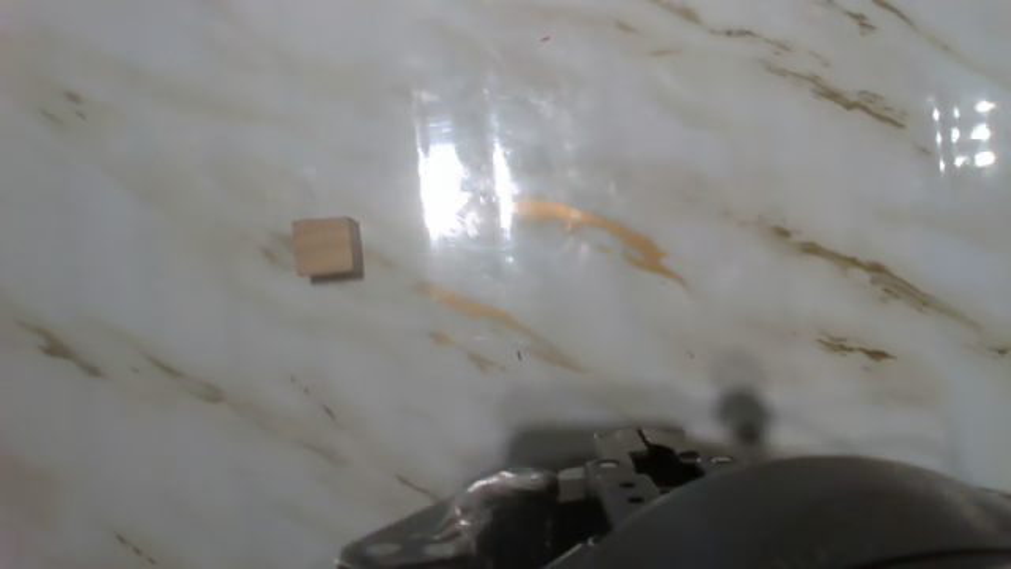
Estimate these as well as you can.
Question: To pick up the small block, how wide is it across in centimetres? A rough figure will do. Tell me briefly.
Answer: Just about 3 cm.

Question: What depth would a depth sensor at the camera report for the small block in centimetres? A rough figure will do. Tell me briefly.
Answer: 38 cm.

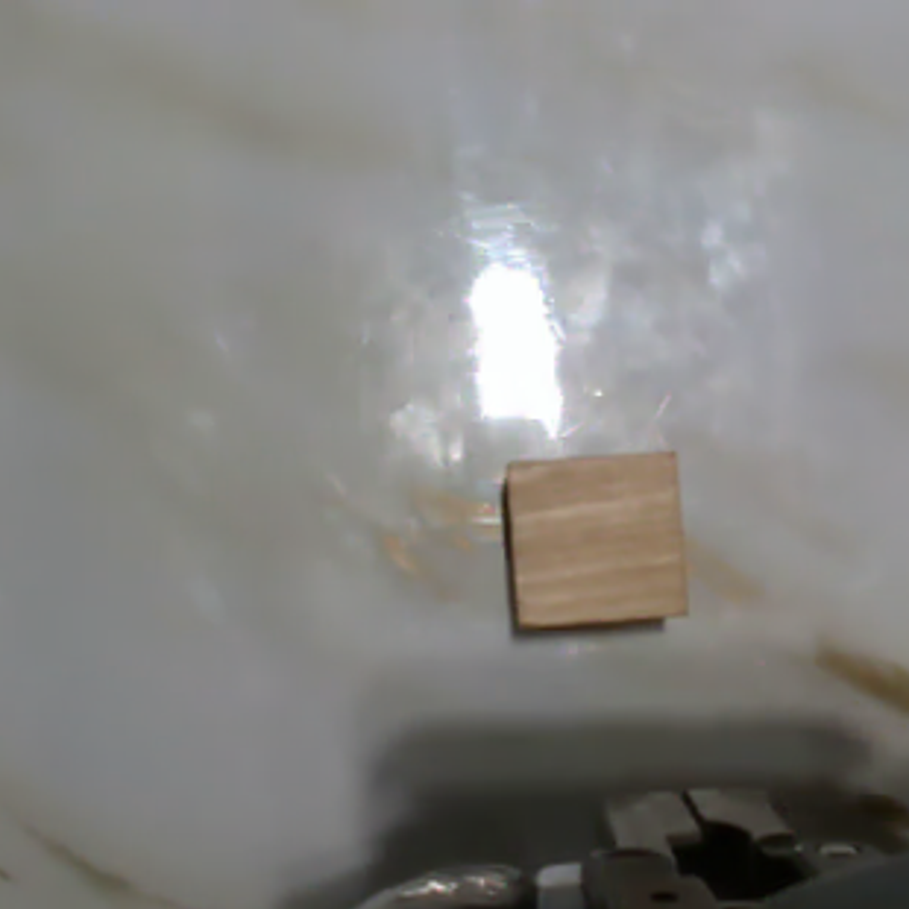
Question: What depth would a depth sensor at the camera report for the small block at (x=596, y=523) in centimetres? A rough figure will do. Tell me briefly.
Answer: 23 cm.

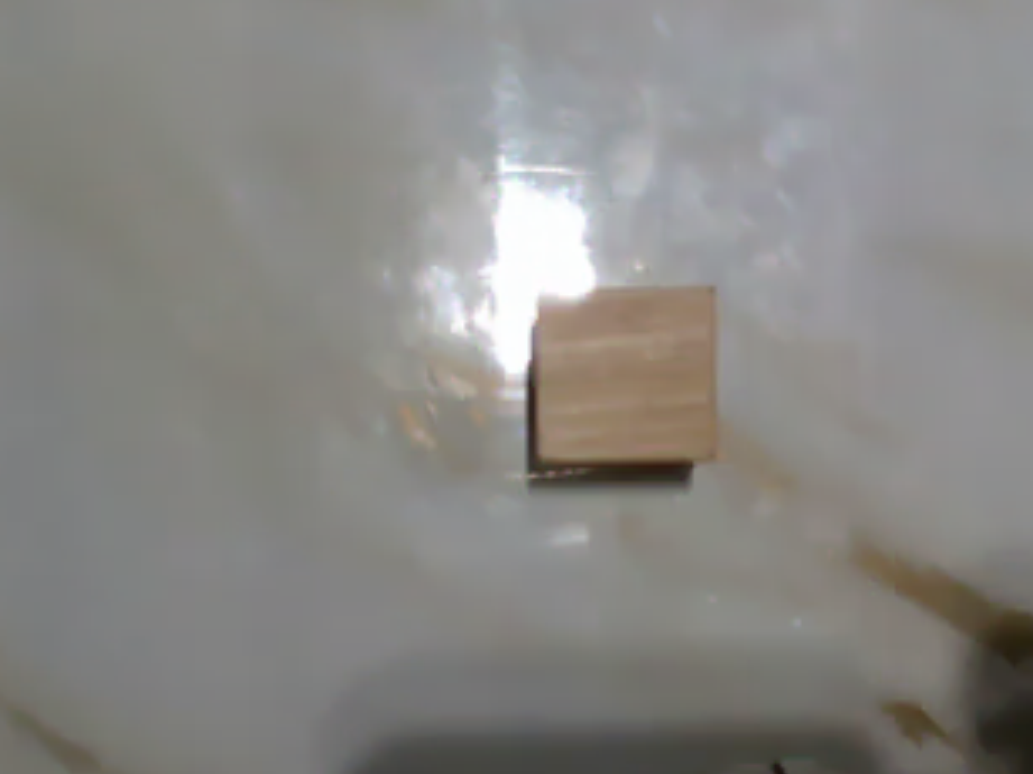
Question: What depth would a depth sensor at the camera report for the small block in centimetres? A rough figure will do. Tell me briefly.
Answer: 25 cm.

